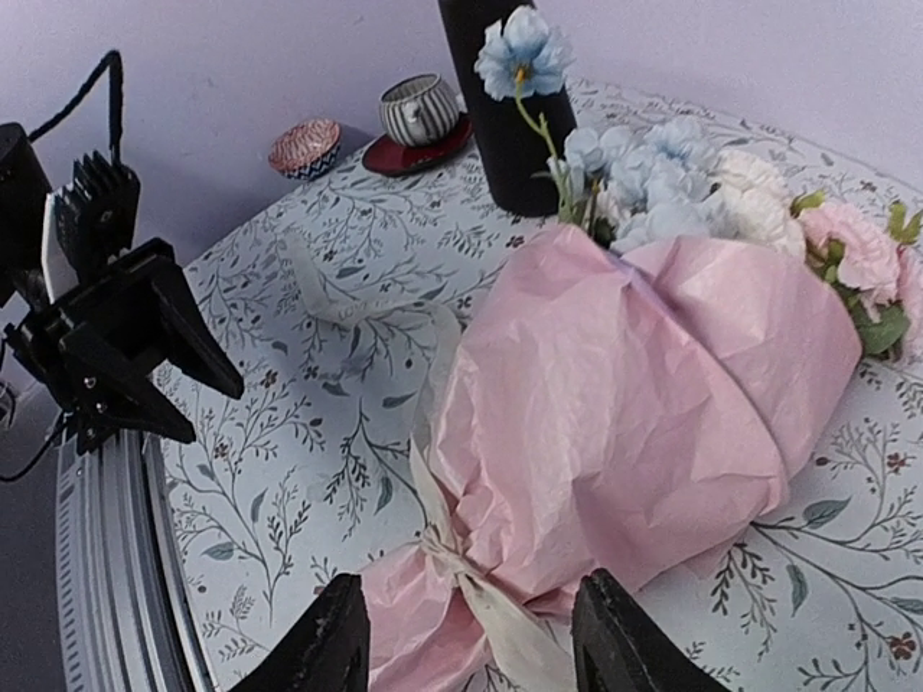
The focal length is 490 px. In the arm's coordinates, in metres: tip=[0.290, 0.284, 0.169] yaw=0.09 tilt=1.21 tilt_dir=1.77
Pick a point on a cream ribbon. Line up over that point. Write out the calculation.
Cream ribbon: pixel (530, 656)
Going straight down, the gripper lands at: (541, 644)
Offset right in the picture ≈ -0.004 m
Offset up in the picture ≈ -0.005 m
Picture right, in the arm's axes = (cos(yaw), sin(yaw)) = (cos(0.09), sin(0.09)) = (0.996, 0.090)
Picture up, in the arm's axes = (-sin(yaw), cos(yaw)) = (-0.090, 0.996)
Move = offset right × picture right + offset up × picture up = -0.004 × (0.996, 0.090) + (-0.005) × (-0.090, 0.996) = (-0.004, -0.005) m
Target = tip + move = (0.290, 0.284) + (-0.004, -0.005) = (0.286, 0.279) m
Distance to move = √((-0.004)² + (-0.005)²) = 0.006 m
Already lined up (within 0.02 m)? 0.006 < 0.02, so yes
